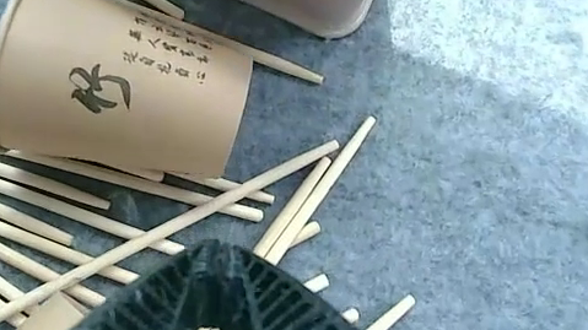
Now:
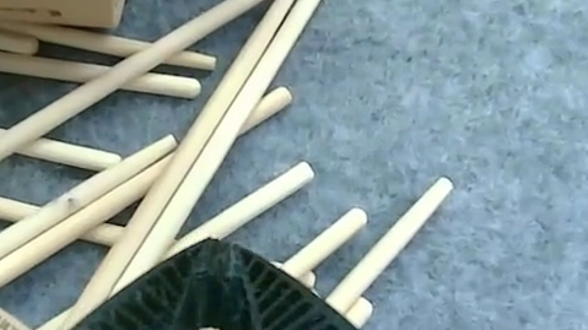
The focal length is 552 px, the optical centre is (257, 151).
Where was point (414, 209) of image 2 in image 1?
[390, 311]
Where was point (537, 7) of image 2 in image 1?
[489, 184]
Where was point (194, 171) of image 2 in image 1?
hidden
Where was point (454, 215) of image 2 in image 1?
[416, 318]
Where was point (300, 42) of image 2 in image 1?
[330, 191]
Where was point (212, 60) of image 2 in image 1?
[272, 198]
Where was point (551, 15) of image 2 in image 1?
[498, 190]
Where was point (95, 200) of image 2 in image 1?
hidden
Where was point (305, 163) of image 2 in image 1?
[324, 275]
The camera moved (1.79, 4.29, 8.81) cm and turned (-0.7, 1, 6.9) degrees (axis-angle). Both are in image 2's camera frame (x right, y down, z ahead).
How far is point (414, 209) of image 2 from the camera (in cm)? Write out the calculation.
Same point in image 1: (390, 311)
Lens distortion: small
Without the rotation = (390, 311) rotated by (0.7, -1, -6.9) degrees = (397, 287)
Shift in y = 287 - 209 = 78 px
Pixels from centre = 287 - 151 = 136 px
Depth = (focal length · move down - pixels from centre · move ahead) / shift = (552 · 4.29 - 136 · 8.81) / 78 = (2368.08 - 1198.16) / 78 = 1169.92 / 78 = 15.0 cm
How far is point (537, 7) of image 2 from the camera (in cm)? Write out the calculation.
Same point in image 1: (489, 184)
Lens distortion: small
Without the rotation = (489, 184) rotated by (0.7, -1, -6.9) degrees = (480, 150)
Shift in y = 150 - 7 = 143 px
Pixels from centre = 150 - 151 = -1 px
Depth = (focal length · move down - pixels from centre · move ahead) / shift = (552 · 4.29 - (-1) · 8.81) / 143 = (2368.08 - (-8.81)) / 143 = 2376.89 / 143 = 16.6 cm
